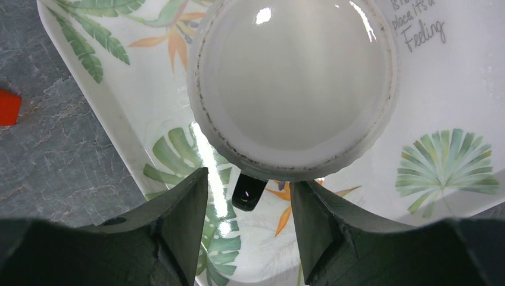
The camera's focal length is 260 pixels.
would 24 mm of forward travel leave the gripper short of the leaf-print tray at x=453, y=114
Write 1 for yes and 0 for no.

1

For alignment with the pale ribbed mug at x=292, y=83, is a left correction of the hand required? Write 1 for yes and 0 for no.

0

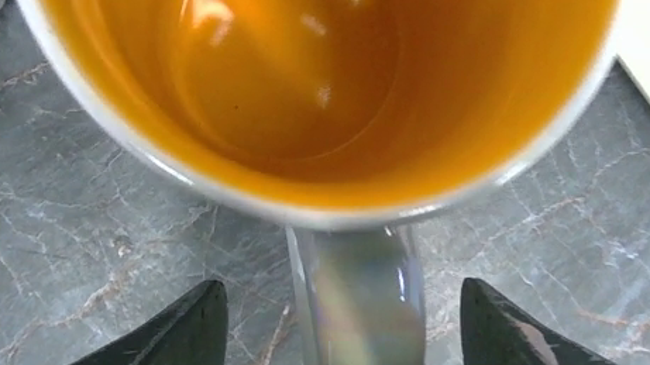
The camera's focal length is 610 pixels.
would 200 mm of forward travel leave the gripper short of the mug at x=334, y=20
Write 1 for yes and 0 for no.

0

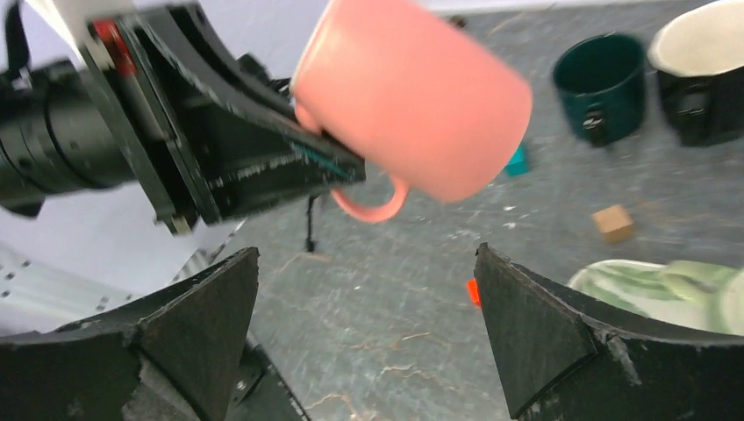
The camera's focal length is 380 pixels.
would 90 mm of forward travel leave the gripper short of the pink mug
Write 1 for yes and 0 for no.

0

